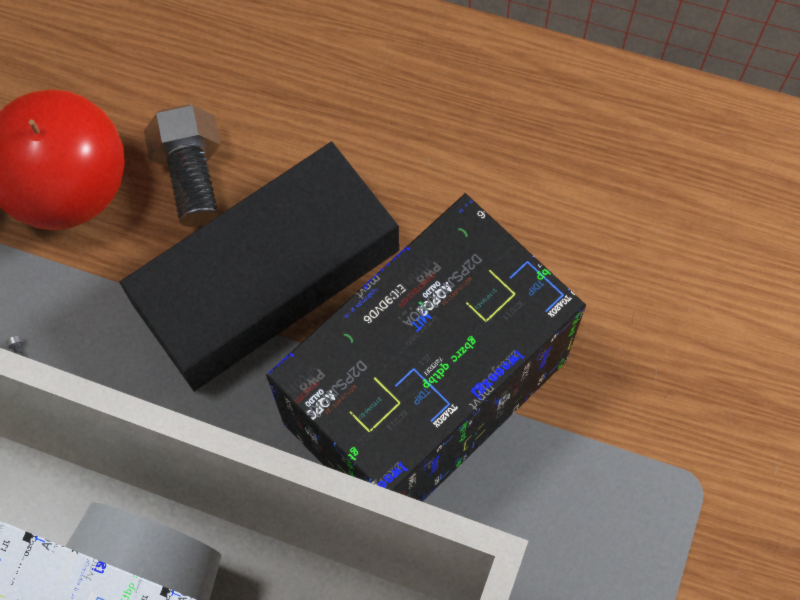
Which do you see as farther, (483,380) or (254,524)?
(254,524)

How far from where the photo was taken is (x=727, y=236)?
0.706 m

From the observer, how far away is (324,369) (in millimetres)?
593

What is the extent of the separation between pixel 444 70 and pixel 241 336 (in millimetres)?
184

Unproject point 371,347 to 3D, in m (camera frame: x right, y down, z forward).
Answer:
(-0.012, 0.020, 0.596)

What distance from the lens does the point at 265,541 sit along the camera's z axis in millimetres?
654

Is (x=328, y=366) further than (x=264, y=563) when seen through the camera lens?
No

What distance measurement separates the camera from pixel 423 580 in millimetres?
604

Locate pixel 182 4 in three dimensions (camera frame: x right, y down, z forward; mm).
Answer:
(-115, -156, 751)

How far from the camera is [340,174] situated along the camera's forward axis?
0.679 meters

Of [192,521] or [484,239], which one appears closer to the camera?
[484,239]

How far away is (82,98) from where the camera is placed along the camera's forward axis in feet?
2.235

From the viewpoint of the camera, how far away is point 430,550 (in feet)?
1.718

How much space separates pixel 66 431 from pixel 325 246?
155 mm

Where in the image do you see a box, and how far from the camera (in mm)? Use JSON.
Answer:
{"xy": [262, 265], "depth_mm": 664}

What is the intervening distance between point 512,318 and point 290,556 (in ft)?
0.511

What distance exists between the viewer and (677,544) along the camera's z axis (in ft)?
2.149

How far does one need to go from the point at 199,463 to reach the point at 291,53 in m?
0.283
